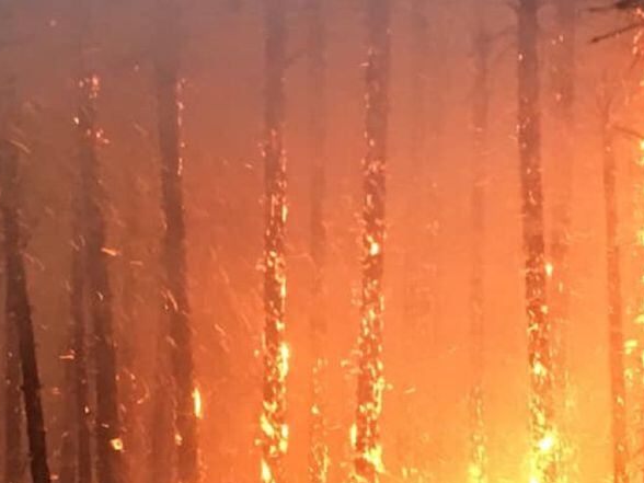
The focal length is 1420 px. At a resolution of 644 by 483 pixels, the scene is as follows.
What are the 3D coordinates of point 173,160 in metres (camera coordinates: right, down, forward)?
(-3.56, -1.95, 34.51)

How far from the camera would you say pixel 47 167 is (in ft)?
99.0

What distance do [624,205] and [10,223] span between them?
17.5m

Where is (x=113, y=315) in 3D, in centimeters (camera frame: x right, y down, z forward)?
(-502, 180, 3456)

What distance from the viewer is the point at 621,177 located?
37.6 metres

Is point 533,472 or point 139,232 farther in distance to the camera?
point 139,232

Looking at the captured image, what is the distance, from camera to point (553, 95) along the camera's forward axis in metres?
33.1

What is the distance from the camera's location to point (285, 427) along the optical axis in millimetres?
34201

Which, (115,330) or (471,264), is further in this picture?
(471,264)

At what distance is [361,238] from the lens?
111 ft

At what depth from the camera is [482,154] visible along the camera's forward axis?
3876 cm

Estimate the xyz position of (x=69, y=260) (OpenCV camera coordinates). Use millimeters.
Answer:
(-5755, 433, 32832)

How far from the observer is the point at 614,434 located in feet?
119

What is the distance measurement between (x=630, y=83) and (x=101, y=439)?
566 inches

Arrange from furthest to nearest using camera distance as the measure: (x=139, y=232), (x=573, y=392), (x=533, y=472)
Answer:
(x=573, y=392) > (x=139, y=232) > (x=533, y=472)

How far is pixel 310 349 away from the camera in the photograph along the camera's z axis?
1523 inches

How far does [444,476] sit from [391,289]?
20.6 ft

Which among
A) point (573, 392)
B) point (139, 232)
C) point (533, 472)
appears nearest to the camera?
point (533, 472)

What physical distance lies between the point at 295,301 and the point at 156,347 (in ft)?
13.2

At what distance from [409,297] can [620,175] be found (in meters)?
8.65

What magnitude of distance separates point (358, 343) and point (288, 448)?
3.72 m

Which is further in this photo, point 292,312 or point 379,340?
point 292,312

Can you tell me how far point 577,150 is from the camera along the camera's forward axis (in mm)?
36355
